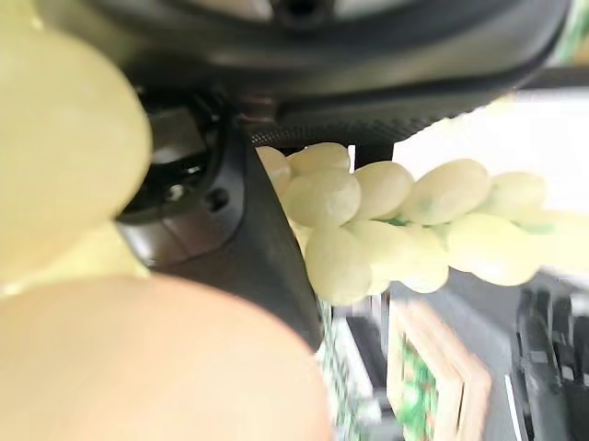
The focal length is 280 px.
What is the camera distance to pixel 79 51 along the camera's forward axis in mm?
40

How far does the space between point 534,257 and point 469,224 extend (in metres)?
0.027

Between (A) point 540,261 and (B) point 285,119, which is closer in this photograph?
(B) point 285,119

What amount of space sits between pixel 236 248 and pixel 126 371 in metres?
0.029

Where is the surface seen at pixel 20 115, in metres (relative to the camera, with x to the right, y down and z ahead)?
(-0.034, -0.014, 0.034)

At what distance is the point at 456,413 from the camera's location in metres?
0.719

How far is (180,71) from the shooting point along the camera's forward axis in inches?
1.84

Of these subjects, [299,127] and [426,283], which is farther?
[426,283]

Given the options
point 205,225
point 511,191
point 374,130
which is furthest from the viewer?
point 511,191

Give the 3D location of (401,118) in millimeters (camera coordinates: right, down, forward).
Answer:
(24, -25, 61)

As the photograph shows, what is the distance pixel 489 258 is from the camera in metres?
0.102

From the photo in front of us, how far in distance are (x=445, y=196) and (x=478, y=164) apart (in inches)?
0.76

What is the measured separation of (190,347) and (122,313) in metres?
0.014

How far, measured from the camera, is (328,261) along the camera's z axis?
85mm

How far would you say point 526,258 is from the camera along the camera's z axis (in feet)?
0.335

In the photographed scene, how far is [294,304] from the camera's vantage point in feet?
0.245

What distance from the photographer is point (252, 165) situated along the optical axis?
6.2 cm

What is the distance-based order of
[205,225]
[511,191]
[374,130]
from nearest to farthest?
[205,225] → [374,130] → [511,191]

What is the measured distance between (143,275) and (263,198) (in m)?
0.031

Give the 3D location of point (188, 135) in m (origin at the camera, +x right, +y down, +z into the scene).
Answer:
(-0.020, -0.018, 0.053)

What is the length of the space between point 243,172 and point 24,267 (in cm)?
4.1

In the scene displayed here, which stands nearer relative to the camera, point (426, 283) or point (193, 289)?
point (193, 289)

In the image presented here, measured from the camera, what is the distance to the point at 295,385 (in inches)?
2.74
